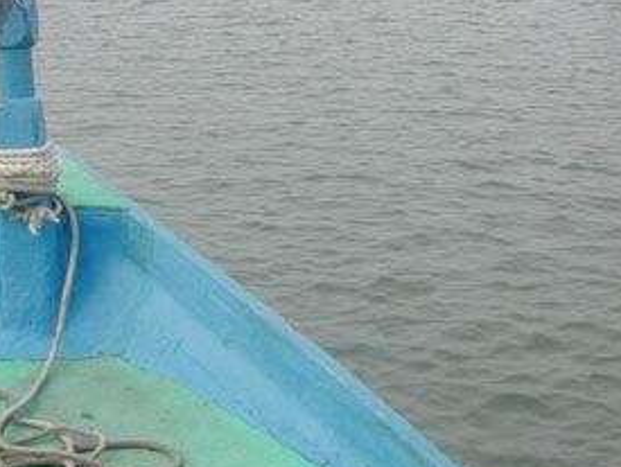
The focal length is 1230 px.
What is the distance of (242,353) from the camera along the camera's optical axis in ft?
16.5

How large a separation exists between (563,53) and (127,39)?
881 centimetres

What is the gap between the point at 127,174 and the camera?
1565 centimetres

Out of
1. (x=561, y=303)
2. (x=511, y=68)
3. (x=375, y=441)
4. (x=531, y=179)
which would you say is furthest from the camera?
(x=511, y=68)

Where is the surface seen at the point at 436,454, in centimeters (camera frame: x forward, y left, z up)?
(425, -43, -75)

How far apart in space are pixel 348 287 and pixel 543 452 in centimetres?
326

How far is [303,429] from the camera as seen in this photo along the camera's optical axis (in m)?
4.69

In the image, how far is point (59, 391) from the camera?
16.7ft

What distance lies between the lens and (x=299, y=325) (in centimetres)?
1098

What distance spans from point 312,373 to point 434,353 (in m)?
5.85

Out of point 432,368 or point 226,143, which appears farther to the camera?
point 226,143

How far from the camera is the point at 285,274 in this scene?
12105 mm

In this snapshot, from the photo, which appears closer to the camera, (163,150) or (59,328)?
(59,328)

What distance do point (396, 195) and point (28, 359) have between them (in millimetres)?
9241

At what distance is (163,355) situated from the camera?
5.28 metres

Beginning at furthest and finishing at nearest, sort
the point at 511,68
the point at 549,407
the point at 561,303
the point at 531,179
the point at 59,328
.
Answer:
1. the point at 511,68
2. the point at 531,179
3. the point at 561,303
4. the point at 549,407
5. the point at 59,328

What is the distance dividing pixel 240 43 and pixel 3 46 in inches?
753

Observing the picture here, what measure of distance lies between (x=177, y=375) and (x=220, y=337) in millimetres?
255

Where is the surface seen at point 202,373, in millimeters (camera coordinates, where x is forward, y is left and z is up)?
(5135, 449, -576)

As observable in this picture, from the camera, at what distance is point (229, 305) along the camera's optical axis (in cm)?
511

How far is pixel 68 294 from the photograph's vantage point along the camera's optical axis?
5367mm

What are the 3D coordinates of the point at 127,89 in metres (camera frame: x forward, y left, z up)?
(20.54, 3.08, 2.43)

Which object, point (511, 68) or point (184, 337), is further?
point (511, 68)
